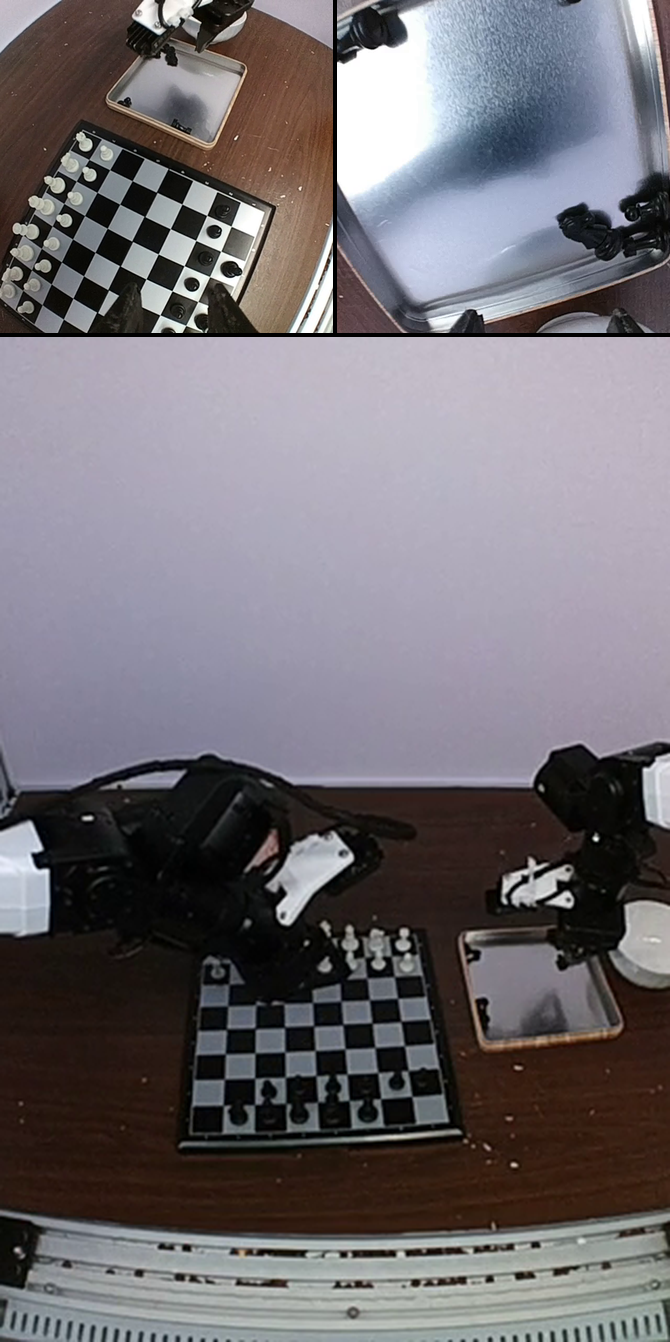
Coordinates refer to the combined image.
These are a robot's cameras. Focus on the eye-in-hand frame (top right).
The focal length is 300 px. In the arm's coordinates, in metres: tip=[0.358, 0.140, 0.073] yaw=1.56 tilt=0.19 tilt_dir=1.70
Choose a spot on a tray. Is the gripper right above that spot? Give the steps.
Tray: at (484, 113)
Going straight down, the gripper lands at: (521, 226)
Error right in the picture: about -0.014 m
Error up in the picture: about 0.059 m
Picture right, in the arm's axes = (cos(yaw), sin(yaw)) = (cos(1.56), sin(1.56)) = (0.011, 1.000)
Picture up, in the arm's axes = (-sin(yaw), cos(yaw)) = (-1.000, 0.011)
Move = error right * picture right + error up * picture up = -0.014 * (0.011, 1.000) + 0.059 * (-1.000, 0.011) = (-0.059, -0.013) m
New position = tip + move = (0.358, 0.140) + (-0.059, -0.013) = (0.299, 0.127) m
Distance to move = sqrt((-0.059)^2 + (-0.013)^2) = 0.060 m
Lined up (within 0.02 m)? 0.060 >= 0.02, so no
